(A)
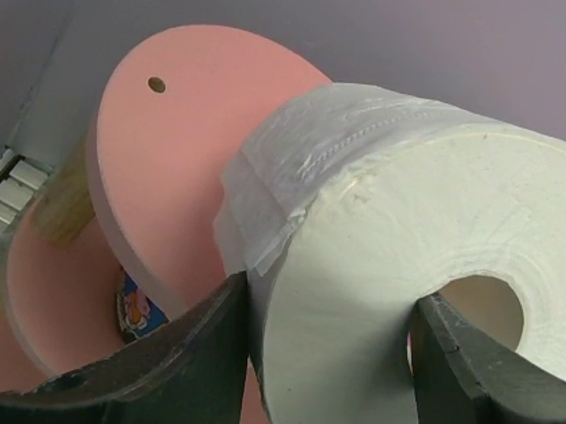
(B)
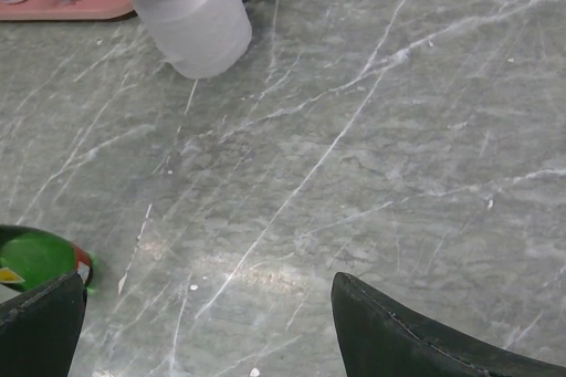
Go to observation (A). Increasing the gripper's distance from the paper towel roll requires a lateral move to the left.
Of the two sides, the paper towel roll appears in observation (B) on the left.
